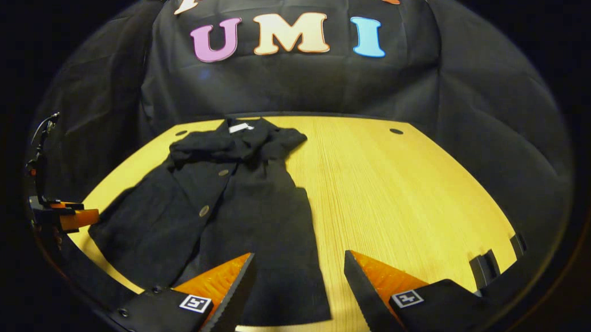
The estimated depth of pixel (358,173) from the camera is 0.36 metres.
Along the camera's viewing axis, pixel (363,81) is 0.82 metres out.
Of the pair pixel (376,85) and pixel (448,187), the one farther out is pixel (376,85).
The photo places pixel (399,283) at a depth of 0.08 metres.
